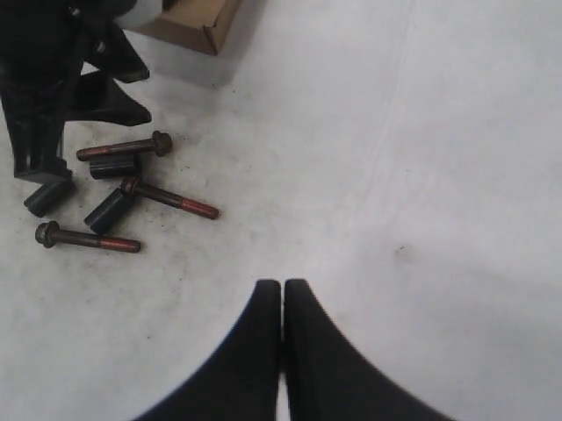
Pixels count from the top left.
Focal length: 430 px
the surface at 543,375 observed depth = 288 millimeters
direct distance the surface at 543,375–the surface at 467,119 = 186 millimeters
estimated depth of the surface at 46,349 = 312 millimeters
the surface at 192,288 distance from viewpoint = 316 millimeters
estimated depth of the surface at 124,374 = 305 millimeters
